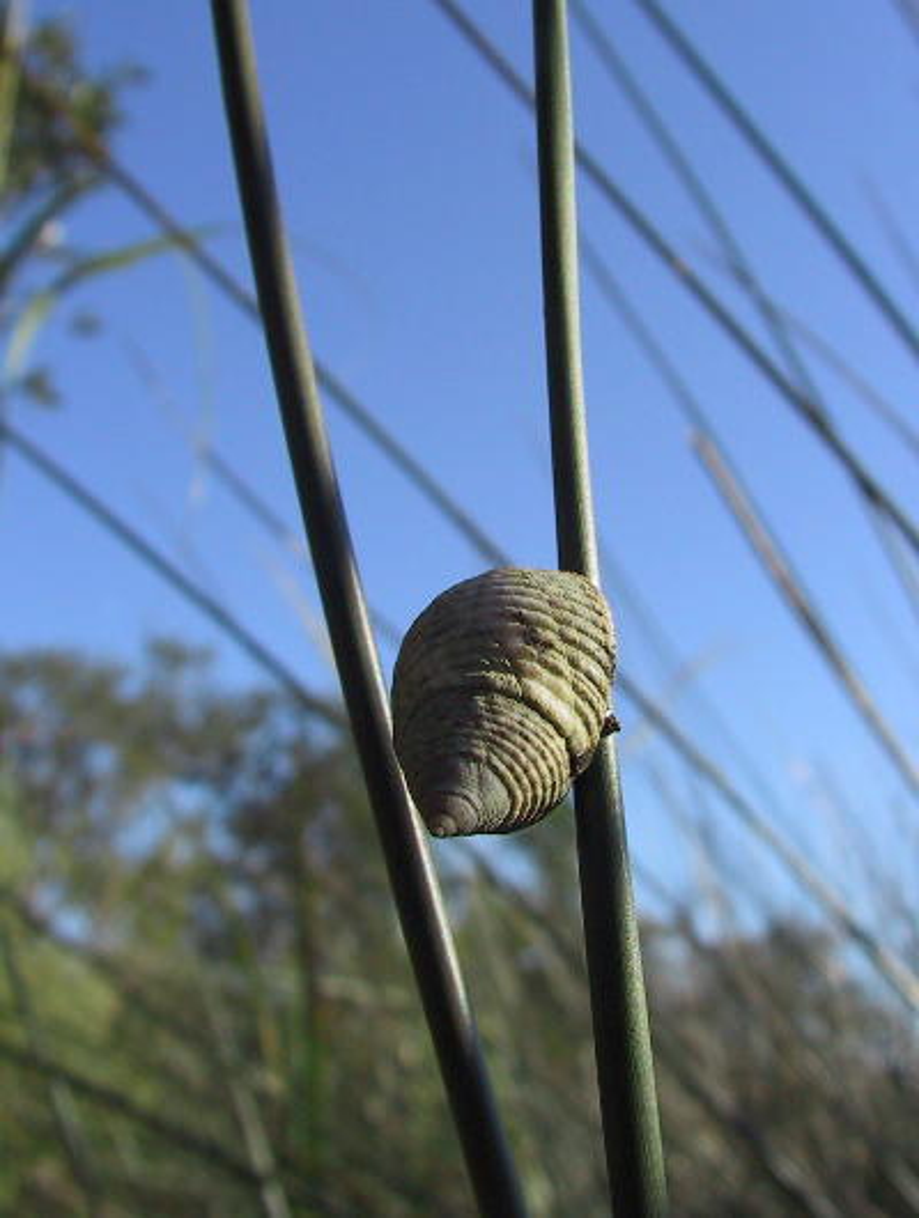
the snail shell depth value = 14.4 centimetres
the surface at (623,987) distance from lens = 13.5 centimetres
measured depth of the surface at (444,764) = 14.0 centimetres
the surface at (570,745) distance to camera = 14.4 centimetres
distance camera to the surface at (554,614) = 14.7 centimetres
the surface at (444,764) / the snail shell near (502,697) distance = 0.7 centimetres
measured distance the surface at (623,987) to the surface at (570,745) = 1.7 centimetres
